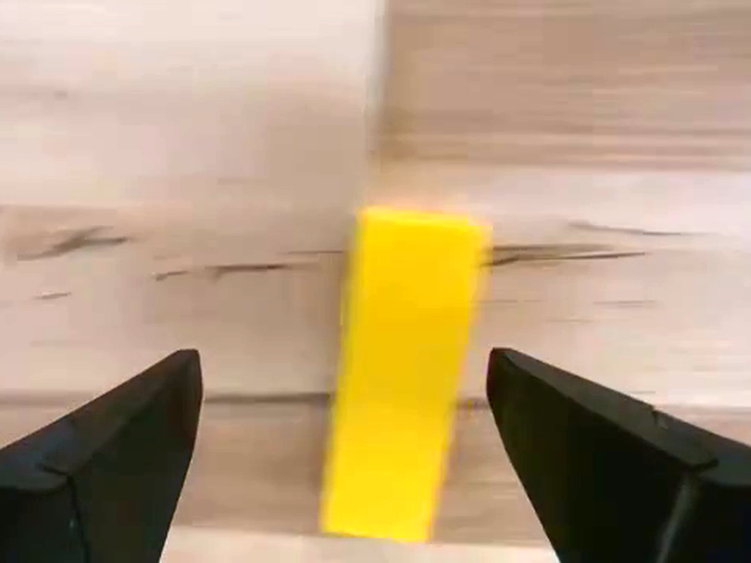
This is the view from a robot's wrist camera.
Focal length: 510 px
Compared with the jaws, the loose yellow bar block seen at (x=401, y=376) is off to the right.
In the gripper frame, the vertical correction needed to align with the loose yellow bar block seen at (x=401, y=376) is 0.5 cm down.
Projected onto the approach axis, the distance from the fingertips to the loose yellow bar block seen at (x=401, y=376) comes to 0.6 cm.
